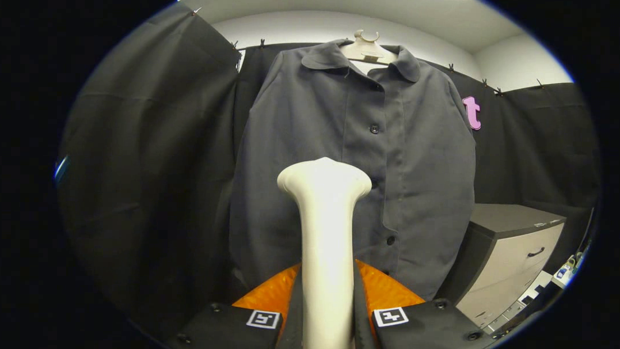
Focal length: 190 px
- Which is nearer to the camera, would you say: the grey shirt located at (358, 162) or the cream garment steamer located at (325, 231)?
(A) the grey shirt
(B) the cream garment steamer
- B
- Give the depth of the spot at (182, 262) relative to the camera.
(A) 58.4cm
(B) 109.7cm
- A
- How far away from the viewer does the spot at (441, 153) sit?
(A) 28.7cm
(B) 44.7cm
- A
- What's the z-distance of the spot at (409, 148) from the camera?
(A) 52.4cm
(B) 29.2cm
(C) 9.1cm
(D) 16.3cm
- B
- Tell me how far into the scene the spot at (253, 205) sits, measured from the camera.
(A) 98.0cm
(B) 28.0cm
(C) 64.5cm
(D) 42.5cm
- B
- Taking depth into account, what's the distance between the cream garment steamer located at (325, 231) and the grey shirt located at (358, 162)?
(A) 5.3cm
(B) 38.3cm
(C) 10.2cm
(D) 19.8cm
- D
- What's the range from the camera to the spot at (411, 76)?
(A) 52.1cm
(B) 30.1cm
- B
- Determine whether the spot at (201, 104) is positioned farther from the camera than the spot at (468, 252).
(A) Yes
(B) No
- A
